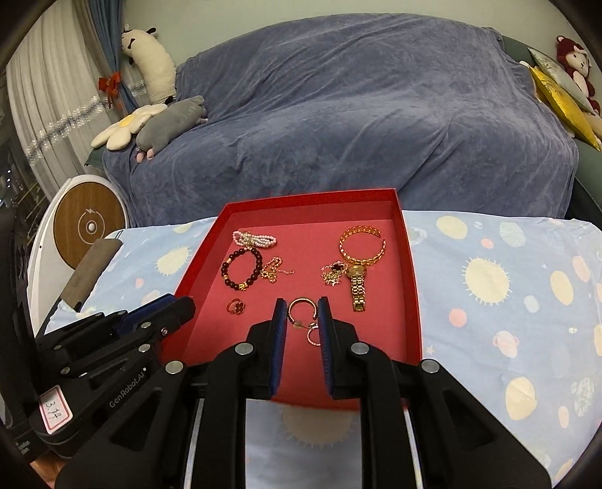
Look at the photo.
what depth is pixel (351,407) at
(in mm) 157
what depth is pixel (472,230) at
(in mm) 255
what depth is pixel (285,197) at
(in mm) 306
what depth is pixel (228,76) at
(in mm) 1044
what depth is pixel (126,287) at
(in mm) 320
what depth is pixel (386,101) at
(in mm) 694
